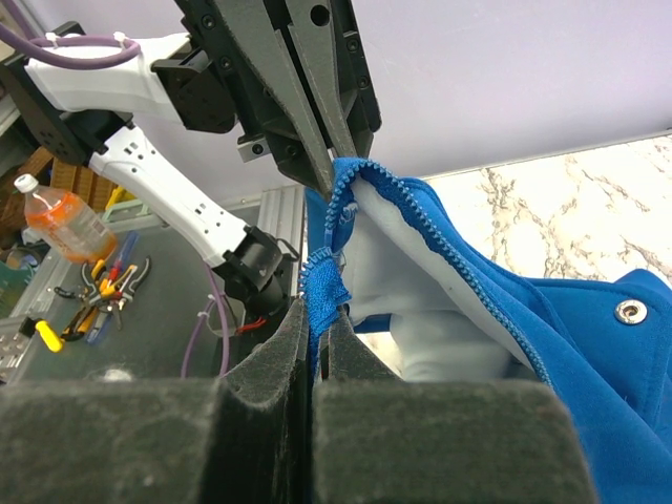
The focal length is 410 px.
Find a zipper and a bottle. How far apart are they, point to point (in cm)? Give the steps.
Zipper: at (347, 179), depth ≈ 13.8 cm
Bottle: at (66, 223), depth ≈ 75.1 cm
Difference across the image ≈ 50.7 cm
Depth difference = 75.1 - 13.8 = 61.3 cm
Straight-line distance = √(difference across the image² + depth difference²) = √(50.7² + 61.3²) = 79.5 cm
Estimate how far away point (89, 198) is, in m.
2.178
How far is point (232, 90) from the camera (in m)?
0.208
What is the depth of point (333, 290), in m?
0.128
